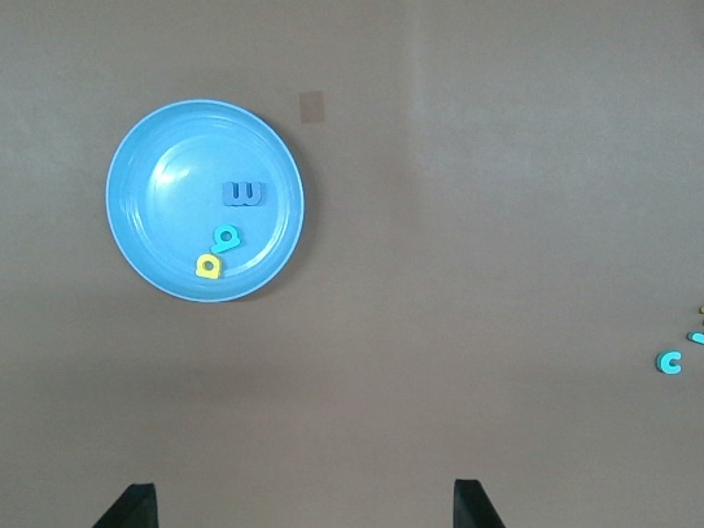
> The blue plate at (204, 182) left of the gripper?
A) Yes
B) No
A)
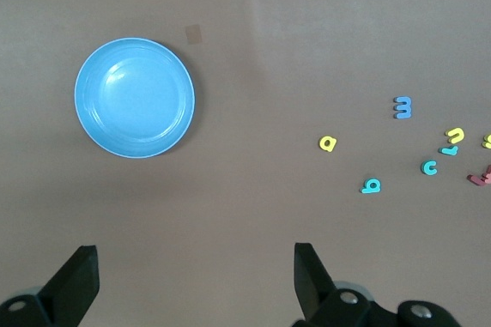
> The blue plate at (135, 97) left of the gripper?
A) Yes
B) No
A)
